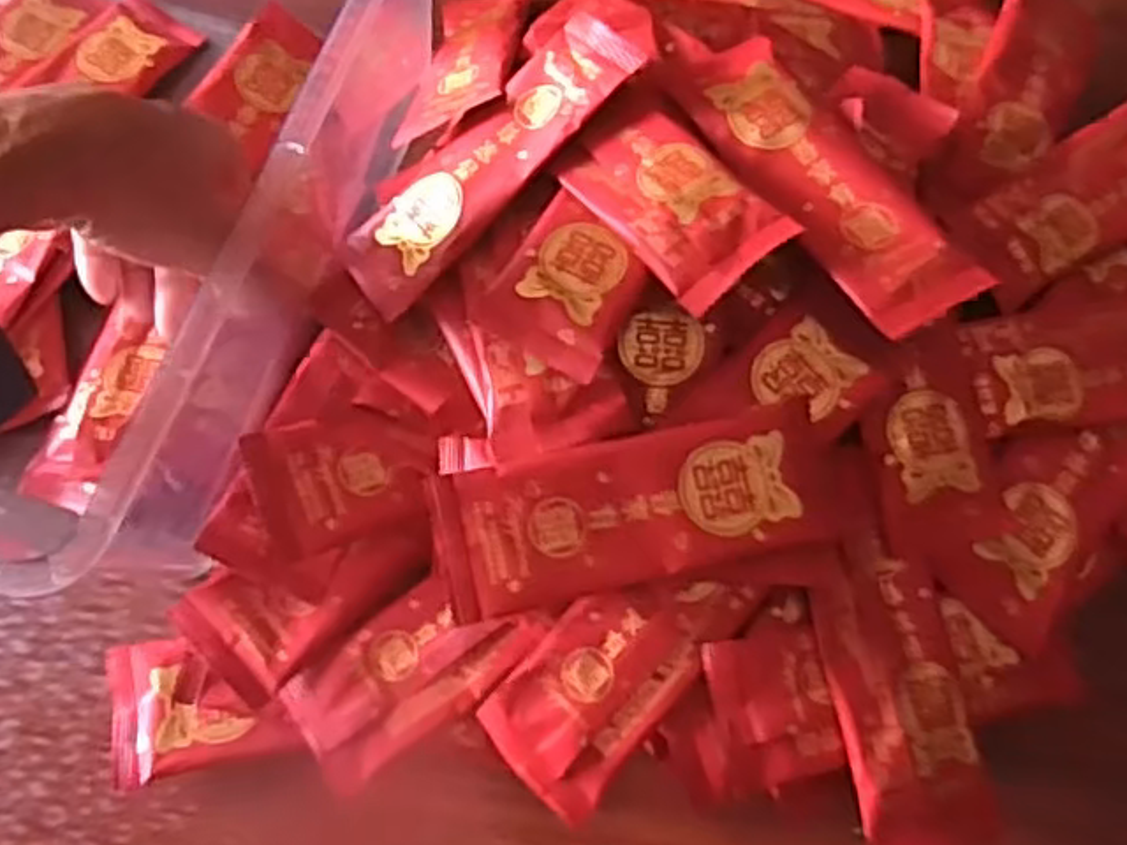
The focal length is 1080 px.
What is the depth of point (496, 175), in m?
0.403
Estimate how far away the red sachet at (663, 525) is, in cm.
36.9
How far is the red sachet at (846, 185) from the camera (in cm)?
39.1
